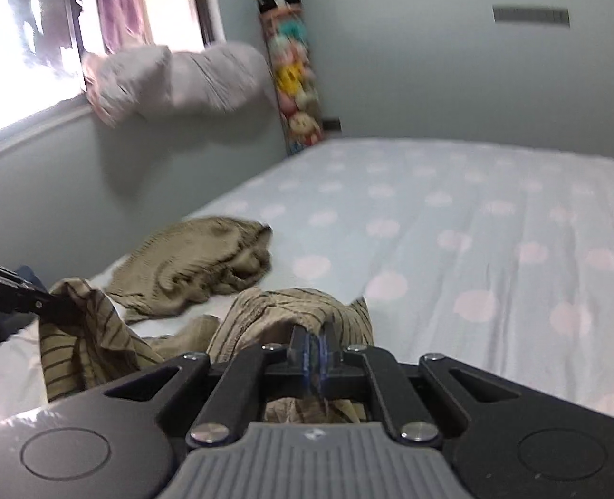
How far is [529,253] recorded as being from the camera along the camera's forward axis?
543mm

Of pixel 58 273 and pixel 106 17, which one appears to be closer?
pixel 58 273

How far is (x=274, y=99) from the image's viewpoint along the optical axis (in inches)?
81.69

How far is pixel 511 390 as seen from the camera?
6.7 centimetres

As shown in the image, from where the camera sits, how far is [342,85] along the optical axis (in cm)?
194.9

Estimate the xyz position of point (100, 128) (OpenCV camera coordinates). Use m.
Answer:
(-0.905, -0.523, 1.310)

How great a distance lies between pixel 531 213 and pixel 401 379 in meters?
0.74

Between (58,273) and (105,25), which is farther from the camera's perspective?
(105,25)

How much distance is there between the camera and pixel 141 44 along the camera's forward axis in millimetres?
1186

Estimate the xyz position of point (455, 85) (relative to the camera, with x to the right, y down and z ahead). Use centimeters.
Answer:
(75.1, -83.4, 157.2)

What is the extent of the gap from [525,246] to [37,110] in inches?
67.16

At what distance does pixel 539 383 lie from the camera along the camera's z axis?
1.089 feet

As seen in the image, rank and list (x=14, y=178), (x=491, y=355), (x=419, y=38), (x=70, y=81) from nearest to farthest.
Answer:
(x=491, y=355)
(x=14, y=178)
(x=70, y=81)
(x=419, y=38)

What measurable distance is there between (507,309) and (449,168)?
57.8 centimetres

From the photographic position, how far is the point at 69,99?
1.18 m

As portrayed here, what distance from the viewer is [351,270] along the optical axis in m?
0.61

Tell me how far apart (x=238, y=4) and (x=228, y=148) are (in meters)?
0.89

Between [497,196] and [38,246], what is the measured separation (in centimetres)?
163.0

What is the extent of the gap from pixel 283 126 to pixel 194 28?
854 mm

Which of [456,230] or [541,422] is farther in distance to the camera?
[456,230]

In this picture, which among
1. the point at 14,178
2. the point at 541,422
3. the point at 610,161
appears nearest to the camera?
the point at 541,422

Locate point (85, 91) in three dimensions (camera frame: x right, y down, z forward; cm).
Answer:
(-98.1, -68.6, 123.6)

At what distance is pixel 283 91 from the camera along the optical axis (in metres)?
2.00
